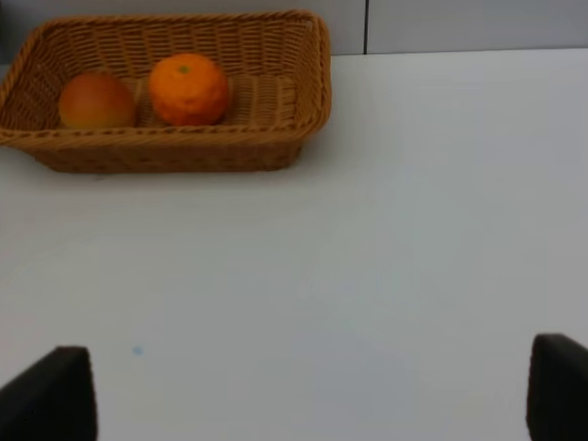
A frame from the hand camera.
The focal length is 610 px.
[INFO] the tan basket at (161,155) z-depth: 53.4 centimetres
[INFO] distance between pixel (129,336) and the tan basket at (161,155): 16.6 centimetres
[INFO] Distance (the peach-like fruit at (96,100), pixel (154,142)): 9.2 centimetres
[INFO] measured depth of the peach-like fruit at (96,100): 55.0 centimetres
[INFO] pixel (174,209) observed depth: 53.2 centimetres
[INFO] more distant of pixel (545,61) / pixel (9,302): pixel (545,61)
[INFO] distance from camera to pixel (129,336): 44.5 centimetres
